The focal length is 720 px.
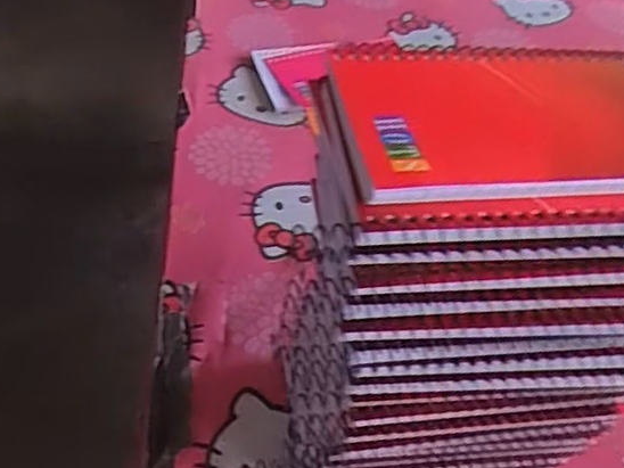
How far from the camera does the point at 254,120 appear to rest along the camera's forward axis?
573mm

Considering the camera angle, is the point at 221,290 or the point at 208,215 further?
the point at 208,215

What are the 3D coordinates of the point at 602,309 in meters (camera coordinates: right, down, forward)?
(0.110, 0.028, 0.277)

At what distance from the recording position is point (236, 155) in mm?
541

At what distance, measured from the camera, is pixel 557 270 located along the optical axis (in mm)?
260

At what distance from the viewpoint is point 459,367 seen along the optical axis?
0.940 ft

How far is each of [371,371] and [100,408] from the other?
1.499m

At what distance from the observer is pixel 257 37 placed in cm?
64.3

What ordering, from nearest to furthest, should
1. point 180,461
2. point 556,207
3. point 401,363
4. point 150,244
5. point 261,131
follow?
point 556,207
point 401,363
point 180,461
point 261,131
point 150,244

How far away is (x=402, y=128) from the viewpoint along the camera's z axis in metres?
0.258

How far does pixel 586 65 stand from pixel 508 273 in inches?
4.29

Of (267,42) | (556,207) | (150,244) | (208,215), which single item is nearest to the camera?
(556,207)

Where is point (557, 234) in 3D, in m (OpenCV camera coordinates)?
(0.083, 0.000, 0.247)

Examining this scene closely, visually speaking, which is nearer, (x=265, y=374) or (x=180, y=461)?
(x=180, y=461)

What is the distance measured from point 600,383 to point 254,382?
0.611 ft

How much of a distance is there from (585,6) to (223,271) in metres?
0.532

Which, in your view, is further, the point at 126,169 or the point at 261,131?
the point at 126,169

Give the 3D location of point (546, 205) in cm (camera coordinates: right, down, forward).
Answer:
(8.0, -1.0, 25.0)

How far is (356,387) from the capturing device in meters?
0.289

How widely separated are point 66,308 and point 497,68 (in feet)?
4.870

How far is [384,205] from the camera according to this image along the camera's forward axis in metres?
0.240

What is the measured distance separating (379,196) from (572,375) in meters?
0.126

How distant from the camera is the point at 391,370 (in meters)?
0.283
